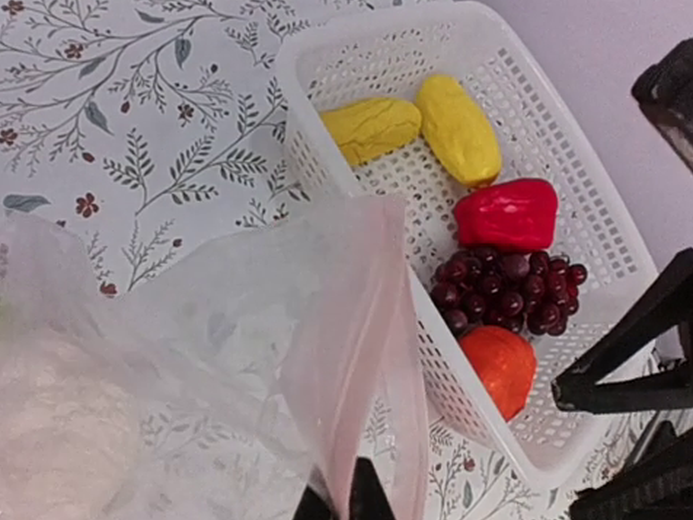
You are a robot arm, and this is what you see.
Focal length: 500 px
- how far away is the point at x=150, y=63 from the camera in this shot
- ~13.9 in.
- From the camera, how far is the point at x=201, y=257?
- ~12.9 in.
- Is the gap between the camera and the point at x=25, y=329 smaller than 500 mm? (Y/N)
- Y.
